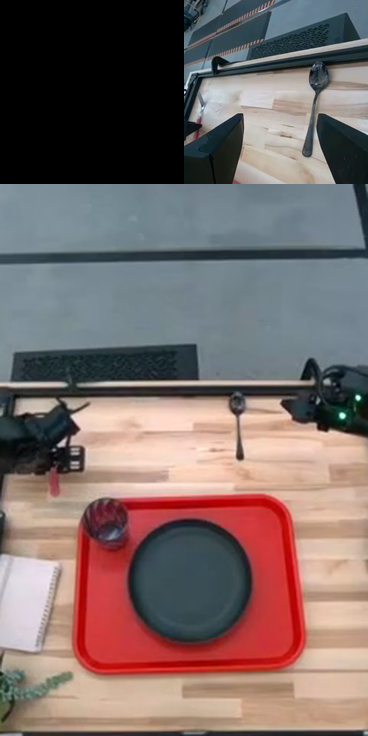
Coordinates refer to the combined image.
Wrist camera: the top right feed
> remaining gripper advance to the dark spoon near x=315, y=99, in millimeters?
187 mm
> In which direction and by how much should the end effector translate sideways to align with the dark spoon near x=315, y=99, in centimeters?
right 8.0 cm
